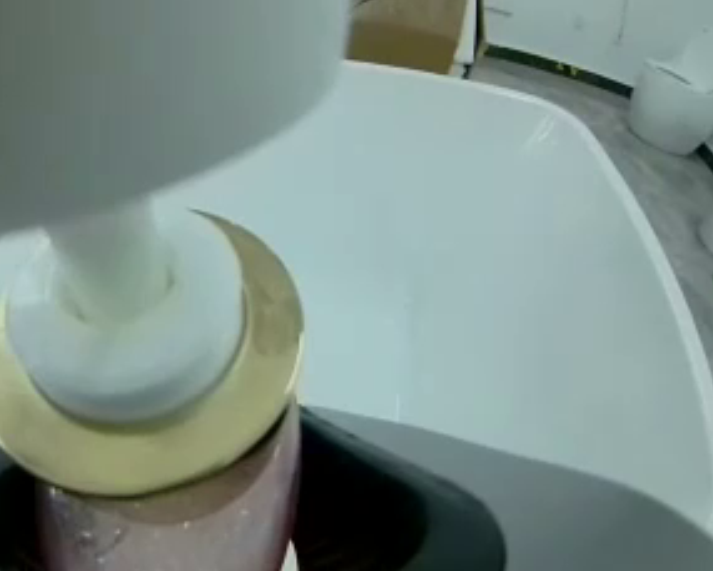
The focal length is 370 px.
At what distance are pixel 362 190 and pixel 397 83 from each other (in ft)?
0.624

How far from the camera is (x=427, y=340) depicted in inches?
25.71

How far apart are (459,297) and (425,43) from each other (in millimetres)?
1110

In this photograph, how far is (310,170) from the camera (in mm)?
618

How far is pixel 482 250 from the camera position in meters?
0.613

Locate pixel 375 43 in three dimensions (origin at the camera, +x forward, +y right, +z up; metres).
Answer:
(1.295, 0.128, 0.884)

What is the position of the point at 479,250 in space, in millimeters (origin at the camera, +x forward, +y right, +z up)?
(614, 191, 50)

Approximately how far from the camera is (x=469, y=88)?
61.3 centimetres

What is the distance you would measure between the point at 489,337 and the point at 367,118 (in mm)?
385

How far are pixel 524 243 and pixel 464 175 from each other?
0.453 feet

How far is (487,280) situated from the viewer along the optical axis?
23.95 inches

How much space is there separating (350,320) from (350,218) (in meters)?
0.175

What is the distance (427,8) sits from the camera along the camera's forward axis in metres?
1.210

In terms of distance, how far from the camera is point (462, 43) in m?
1.306

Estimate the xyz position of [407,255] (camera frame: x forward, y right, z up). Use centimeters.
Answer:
(66.3, 8.6, 4.9)

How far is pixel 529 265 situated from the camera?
1.856ft

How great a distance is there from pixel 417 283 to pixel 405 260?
0.042m

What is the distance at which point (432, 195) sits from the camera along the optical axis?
24.65 inches
